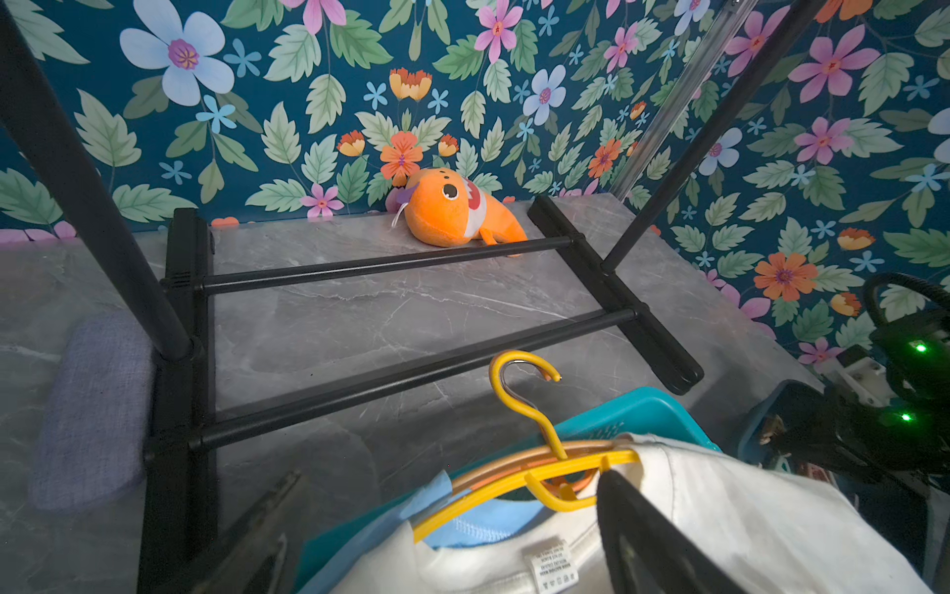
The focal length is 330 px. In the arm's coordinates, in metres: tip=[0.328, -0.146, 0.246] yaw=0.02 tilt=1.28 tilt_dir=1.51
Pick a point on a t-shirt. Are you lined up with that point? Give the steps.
T-shirt: pixel (780, 530)
Where the gripper would land, going straight down: (414, 555)
Offset right in the picture ≈ 0.241 m
Offset up in the picture ≈ 0.024 m
Picture right, in the arm's axes = (cos(yaw), sin(yaw)) = (cos(0.02), sin(0.02)) = (1.000, 0.020)
Picture up, in the arm's axes = (-sin(yaw), cos(yaw)) = (-0.020, 1.000)
Move = offset right × picture right + offset up × picture up = 0.241 × (1.000, 0.020) + 0.024 × (-0.020, 1.000) = (0.241, 0.029) m
Target = tip + move = (0.328, -0.146) + (0.241, 0.029) = (0.569, -0.117) m
Distance to move = √(0.241² + 0.029²) = 0.243 m
Lined up (within 0.02 m)? 0.243 ≥ 0.02, so no
